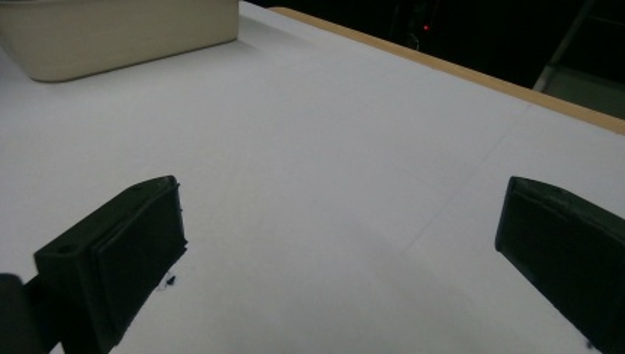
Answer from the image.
| the cream bin at pixel [126, 30] vs the point at [491, 49] nearer camera | The cream bin at pixel [126, 30] |
| the point at [487, 108] depth (from camera) | 340 millimetres |
| camera-to-point at [369, 86] distance | 358 millimetres |
| est. distance the point at [269, 127] to the point at [381, 149] | 98 millimetres |
| farther from camera (the point at [381, 149] vs the point at [342, 87]) | The point at [342, 87] |
